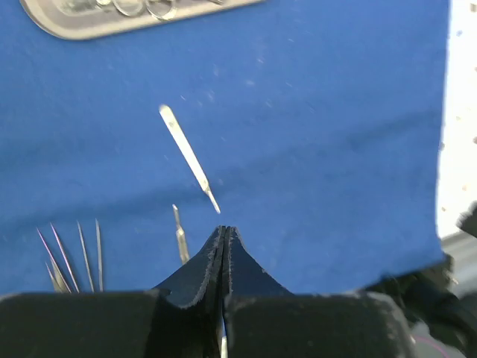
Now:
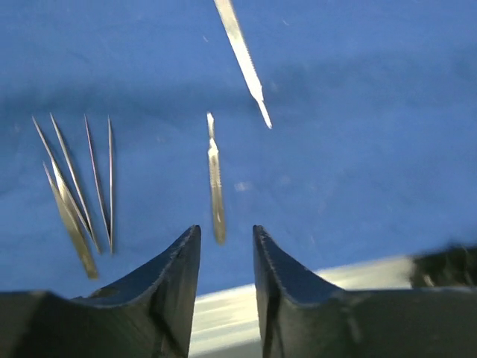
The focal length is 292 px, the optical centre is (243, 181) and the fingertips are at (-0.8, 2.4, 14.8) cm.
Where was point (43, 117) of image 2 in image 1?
[45, 227]
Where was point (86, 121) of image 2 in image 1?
[79, 226]
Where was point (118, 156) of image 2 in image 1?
[105, 248]
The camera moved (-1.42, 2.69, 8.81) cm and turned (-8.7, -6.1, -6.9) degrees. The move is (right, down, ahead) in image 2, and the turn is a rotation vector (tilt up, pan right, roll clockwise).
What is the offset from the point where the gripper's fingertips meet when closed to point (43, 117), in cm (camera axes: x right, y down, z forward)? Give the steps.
Same point in image 1: (45, 227)
Lens distortion: small
With the camera's turn undone = (45, 227) rotated by (8.7, 6.1, 6.9) degrees = (87, 160)
Parallax in x = 87 - 43 = 44 px
Pixels from centre = 87 - 243 = -156 px
Depth = (focal length * move right - pixels from centre * move ahead) / parallax = (292 * (-1.42) - (-156) * 8.81) / 44 = (-414.64 - (-1374.36)) / 44 = 959.72 / 44 = 21.8 cm
Right of the camera ~ -15.2 cm
Down from the camera ~ -4.8 cm
From the fingertips = (right, down, depth) - fingertips = (-15.2, -4.8, 21.8) - (-0.8, 2.4, 14.8) = (-14.4, -7.2, 7.0) cm
Would the fingertips close on that exact spot? no
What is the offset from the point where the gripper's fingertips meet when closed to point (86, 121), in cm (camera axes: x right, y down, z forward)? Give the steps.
Same point in image 1: (79, 226)
Lens distortion: small
With the camera's turn undone = (79, 226) rotated by (8.7, 6.1, 6.9) degrees = (117, 163)
Parallax in y = 163 - 121 = 42 px
Pixels from centre = 163 - 181 = -18 px
Depth = (focal length * move down - pixels from centre * move ahead) / parallax = (292 * 2.69 - (-18) * 8.81) / 42 = (785.48 - (-158.58)) / 42 = 944.06 / 42 = 22.5 cm
Right of the camera ~ -12.3 cm
Down from the camera ~ -4.7 cm
From the fingertips = (right, down, depth) - fingertips = (-12.3, -4.7, 22.5) - (-0.8, 2.4, 14.8) = (-11.5, -7.1, 7.7) cm
Would the fingertips close on that exact spot? no
